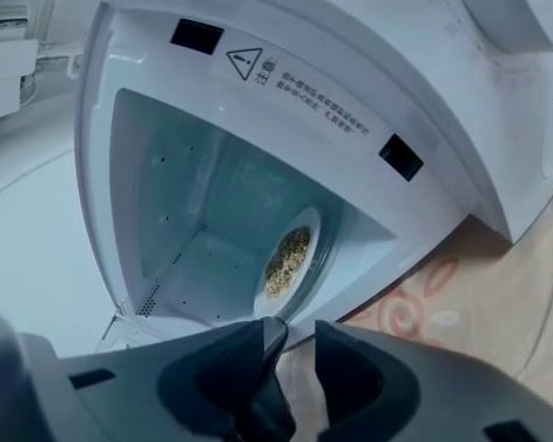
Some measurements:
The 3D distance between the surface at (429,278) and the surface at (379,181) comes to 86 mm.
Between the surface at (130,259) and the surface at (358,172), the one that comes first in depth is the surface at (358,172).
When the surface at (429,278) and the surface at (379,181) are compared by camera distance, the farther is the surface at (429,278).
